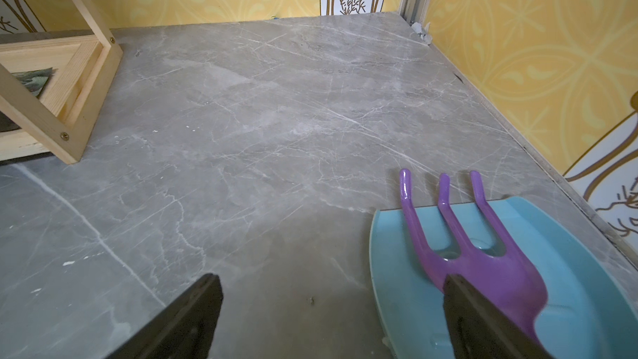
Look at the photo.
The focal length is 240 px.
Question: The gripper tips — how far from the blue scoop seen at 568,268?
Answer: 17.1 centimetres

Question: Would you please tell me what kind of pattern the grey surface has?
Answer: It has a marble-like pattern with pale veins.

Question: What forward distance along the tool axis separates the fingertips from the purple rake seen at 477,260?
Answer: 4.3 centimetres

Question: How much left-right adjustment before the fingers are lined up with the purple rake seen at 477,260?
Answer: right 9.3 centimetres

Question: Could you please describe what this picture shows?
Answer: A purple toy rake rests on a light blue scoop-like object on a grey marbled surface, with part of a wooden frame at the upper left, yellow patterned walls behind and dark gripper fingers at the bottom edge.

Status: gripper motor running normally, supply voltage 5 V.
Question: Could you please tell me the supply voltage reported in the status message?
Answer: The reported supply voltage is 5 V.

